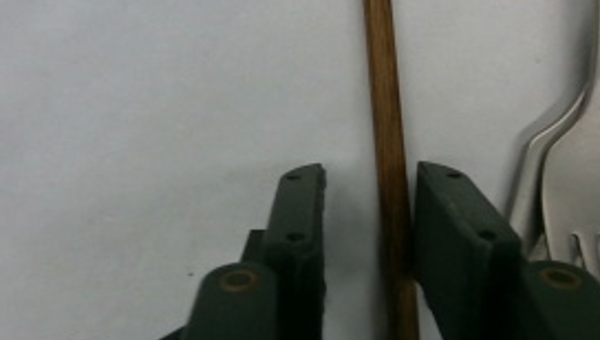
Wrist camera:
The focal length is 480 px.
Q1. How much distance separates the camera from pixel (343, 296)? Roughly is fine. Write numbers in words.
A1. one hundred eleven millimetres

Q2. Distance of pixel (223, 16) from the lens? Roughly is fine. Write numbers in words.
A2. one hundred nine millimetres

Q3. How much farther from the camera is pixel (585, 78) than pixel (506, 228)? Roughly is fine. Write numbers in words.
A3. thirty-seven millimetres

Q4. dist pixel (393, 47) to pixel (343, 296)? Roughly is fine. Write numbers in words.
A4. fifty-nine millimetres

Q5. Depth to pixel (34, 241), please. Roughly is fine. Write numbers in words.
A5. one hundred twelve millimetres

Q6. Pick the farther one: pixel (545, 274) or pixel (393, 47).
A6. pixel (393, 47)

